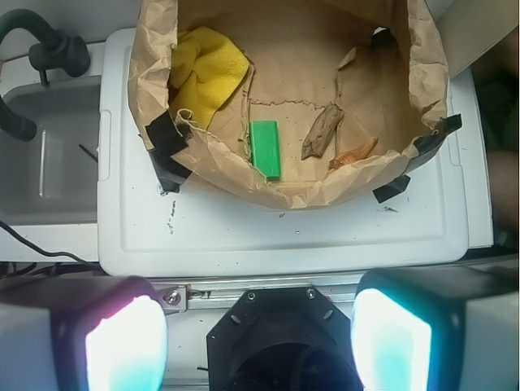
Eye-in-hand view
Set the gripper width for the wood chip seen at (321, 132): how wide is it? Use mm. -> 23
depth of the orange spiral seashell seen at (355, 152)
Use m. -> 0.284
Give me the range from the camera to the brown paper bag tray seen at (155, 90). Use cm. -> 18.2
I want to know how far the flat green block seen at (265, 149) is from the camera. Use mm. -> 277
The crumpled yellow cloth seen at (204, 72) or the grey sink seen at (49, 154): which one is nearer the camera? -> crumpled yellow cloth
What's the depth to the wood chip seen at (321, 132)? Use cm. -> 27.7
